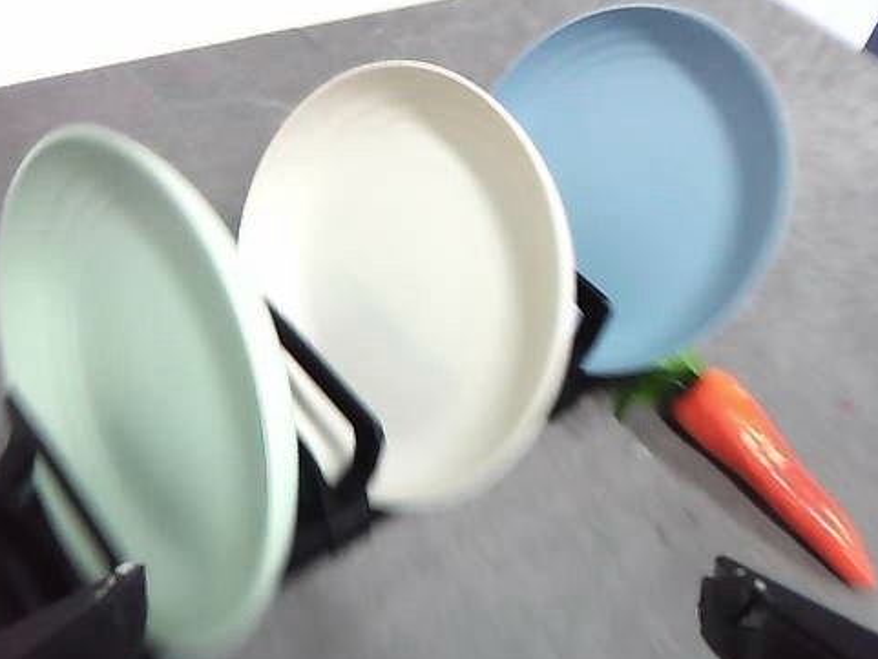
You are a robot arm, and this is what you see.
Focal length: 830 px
Q: How should the gripper move laterally to back off from the plate at pixel (x=143, y=360): to the right or to the left?
A: right
Q: gripper right or left of the carrot?
A: left
Q: Advancing 60 centimeters: do the gripper fingertips pass the carrot?
A: yes
